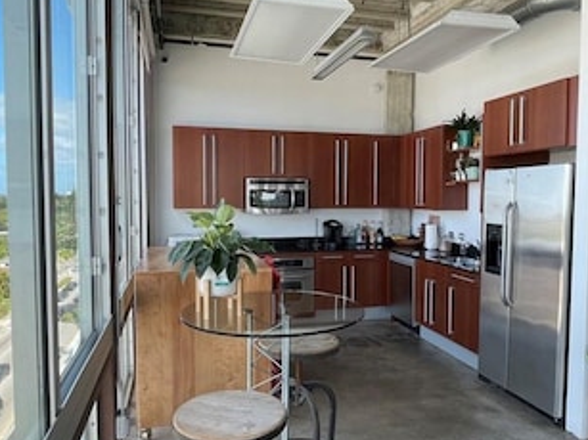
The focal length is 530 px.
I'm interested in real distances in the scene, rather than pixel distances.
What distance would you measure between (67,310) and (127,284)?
1549 mm

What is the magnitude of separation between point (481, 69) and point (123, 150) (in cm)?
383

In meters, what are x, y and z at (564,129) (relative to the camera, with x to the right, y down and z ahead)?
(1.93, -0.65, 3.72)

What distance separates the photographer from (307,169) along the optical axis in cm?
637

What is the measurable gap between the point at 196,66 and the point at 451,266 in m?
3.74

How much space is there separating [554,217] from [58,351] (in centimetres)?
322

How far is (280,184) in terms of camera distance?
625 cm

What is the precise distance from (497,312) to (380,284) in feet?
7.33

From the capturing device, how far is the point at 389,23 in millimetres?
6307

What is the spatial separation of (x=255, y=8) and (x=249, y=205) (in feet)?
11.3

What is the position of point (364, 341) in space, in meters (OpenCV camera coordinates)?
(0.77, 1.30, 5.70)

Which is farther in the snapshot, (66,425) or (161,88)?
(161,88)

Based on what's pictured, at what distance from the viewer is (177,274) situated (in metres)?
3.54

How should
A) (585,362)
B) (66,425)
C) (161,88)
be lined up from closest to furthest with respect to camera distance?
(66,425) < (585,362) < (161,88)

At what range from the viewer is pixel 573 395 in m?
3.46

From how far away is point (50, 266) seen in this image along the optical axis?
4.51ft

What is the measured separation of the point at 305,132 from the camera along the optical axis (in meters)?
6.39

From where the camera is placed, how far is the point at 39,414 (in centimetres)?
136

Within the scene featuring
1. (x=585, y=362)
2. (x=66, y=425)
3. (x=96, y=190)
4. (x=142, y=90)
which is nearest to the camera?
(x=66, y=425)

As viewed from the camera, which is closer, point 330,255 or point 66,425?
point 66,425

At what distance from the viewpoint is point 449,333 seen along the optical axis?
202 inches

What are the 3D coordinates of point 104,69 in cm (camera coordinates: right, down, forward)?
(-88, -71, 255)

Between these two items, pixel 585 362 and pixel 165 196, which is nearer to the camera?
pixel 585 362
